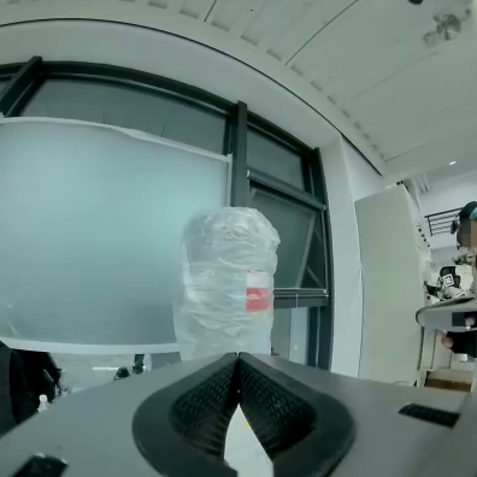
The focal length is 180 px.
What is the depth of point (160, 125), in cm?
99.4
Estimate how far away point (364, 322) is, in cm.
114.0
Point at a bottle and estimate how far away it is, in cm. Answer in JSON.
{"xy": [223, 308], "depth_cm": 39.0}
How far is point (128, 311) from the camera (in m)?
0.797
